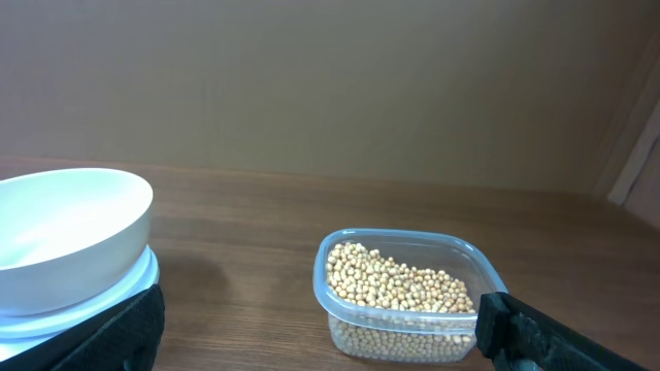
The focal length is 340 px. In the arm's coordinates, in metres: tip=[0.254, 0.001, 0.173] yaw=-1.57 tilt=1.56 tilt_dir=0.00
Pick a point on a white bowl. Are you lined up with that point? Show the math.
White bowl: pixel (74, 210)
Going straight down, the gripper lands: below the picture
Error right in the picture ~ -0.264 m
Error up in the picture ~ 0.236 m
Picture right, in the arm's axes = (cos(yaw), sin(yaw)) = (cos(-1.57), sin(-1.57)) = (0.001, -1.000)
Picture up, in the arm's axes = (-sin(yaw), cos(yaw)) = (1.000, 0.001)
Move = error right * picture right + error up * picture up = -0.264 * (0.001, -1.000) + 0.236 * (1.000, 0.001) = (0.236, 0.264) m
Target = tip + move = (0.254, 0.001) + (0.236, 0.264) = (0.490, 0.265) m
Distance to move = sqrt(0.236**2 + 0.264**2) = 0.354 m
Lined up (within 0.02 m)? 0.354 >= 0.02, so no
